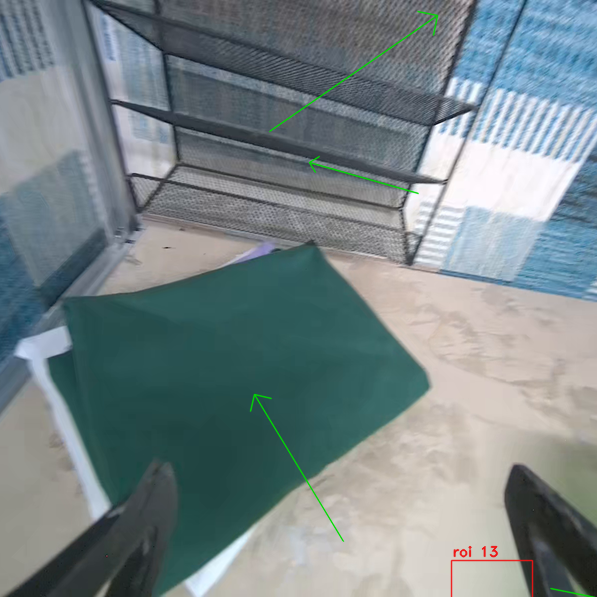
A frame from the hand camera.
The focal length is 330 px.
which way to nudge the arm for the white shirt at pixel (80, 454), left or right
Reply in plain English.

To bring the tool in line with the white shirt at pixel (80, 454), nudge it left.

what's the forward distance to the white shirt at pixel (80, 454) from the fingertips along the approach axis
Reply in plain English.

Looking down the gripper's axis, the fingertips are behind the white shirt at pixel (80, 454) by 11 centimetres.

